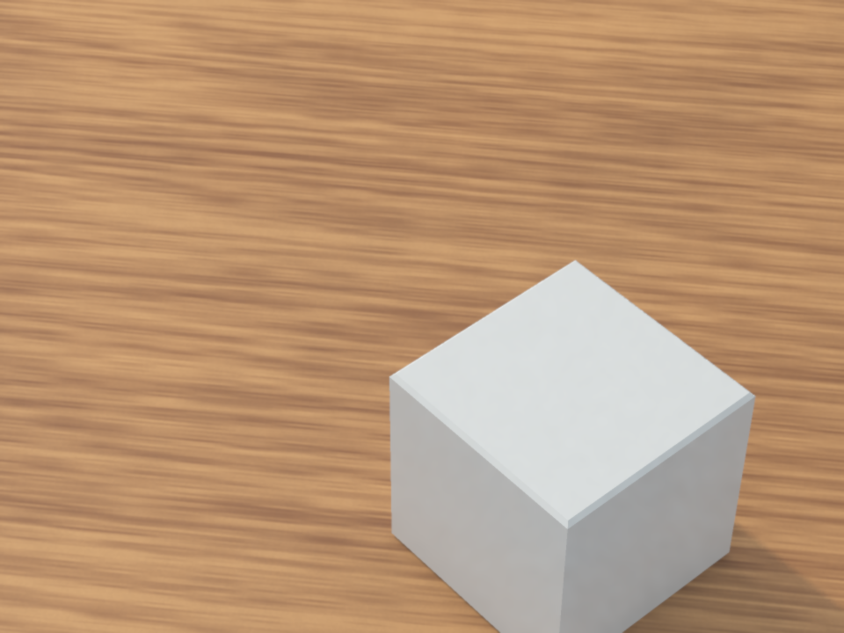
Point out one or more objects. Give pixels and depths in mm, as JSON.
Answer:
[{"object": "block", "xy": [566, 460], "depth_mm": 406}]

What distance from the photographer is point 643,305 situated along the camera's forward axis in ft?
1.670

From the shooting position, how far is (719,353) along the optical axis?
49.8cm

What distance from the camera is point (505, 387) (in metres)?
0.419

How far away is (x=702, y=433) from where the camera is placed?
16.22 inches

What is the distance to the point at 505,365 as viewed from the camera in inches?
16.67

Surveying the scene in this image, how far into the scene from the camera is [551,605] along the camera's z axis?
41.5 cm

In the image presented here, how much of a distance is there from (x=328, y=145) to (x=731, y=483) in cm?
16.6

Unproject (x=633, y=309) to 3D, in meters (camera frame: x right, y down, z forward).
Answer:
(0.044, -0.002, 0.435)

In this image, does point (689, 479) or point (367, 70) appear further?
point (367, 70)

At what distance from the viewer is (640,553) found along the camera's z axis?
42.3cm

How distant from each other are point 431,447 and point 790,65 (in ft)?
0.672

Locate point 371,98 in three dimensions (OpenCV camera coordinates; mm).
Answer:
(-14, -59, 564)

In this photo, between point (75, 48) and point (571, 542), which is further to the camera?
point (75, 48)

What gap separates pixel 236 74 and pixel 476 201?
3.25 inches

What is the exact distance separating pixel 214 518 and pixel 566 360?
0.091m

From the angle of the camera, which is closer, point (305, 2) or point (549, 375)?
point (549, 375)

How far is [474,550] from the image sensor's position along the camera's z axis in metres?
0.430
